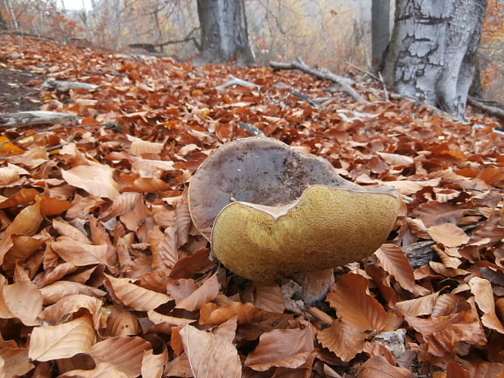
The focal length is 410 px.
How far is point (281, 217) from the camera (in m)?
0.371
